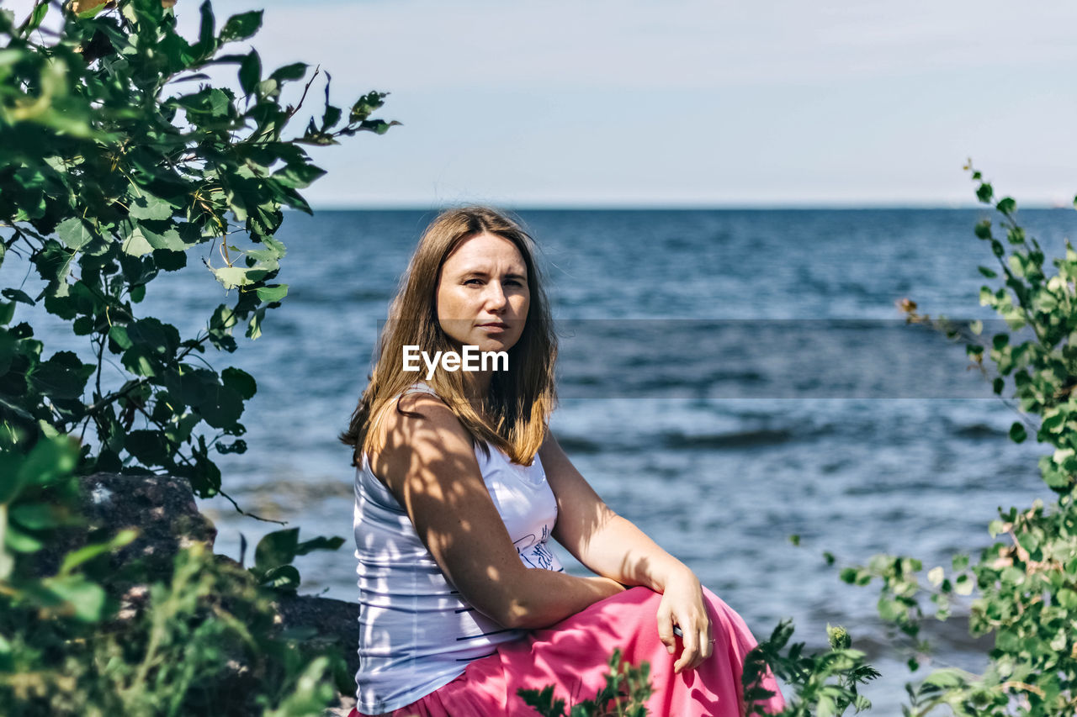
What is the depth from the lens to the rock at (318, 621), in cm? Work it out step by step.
Edges: (278, 609), (359, 609)
Real span parallel to the image plane ≈ 25.7 cm
Apparent span = 359 - 278 = 81 px
Focal length ≈ 990 px
Distance = focal length · real span / apparent span = 990 · 25.7 / 81 = 314.1 cm
